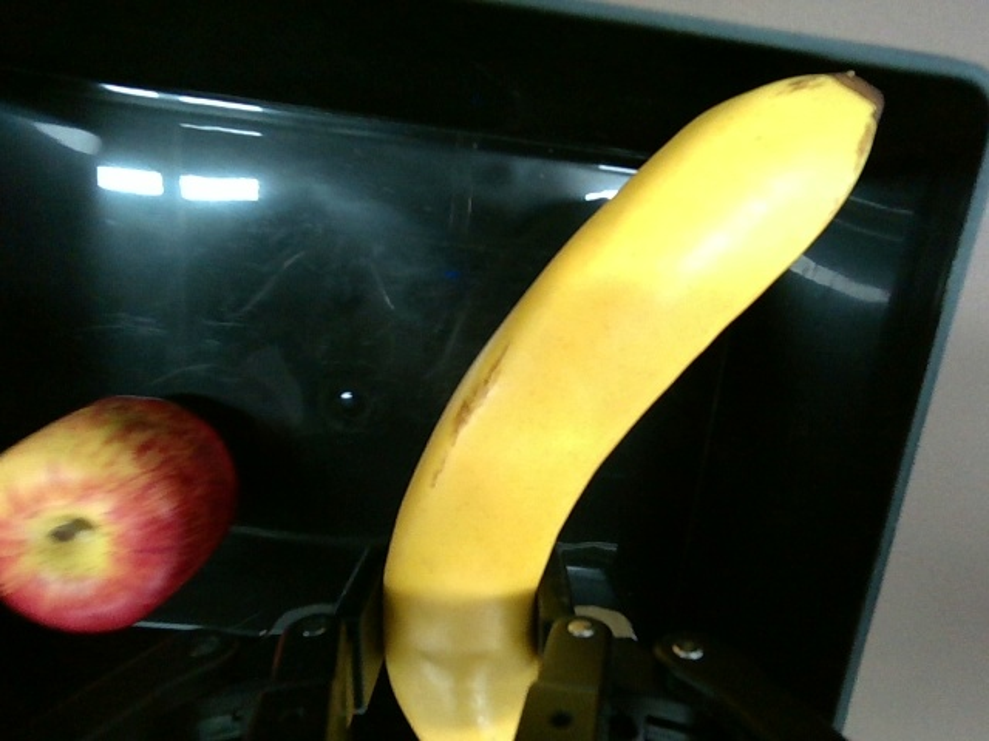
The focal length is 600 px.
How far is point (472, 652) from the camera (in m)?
0.133
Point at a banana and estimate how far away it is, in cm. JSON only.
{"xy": [744, 189], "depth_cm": 11.2}
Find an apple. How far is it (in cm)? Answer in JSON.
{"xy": [118, 494], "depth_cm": 17.9}
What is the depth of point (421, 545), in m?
0.129
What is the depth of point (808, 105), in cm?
11.4
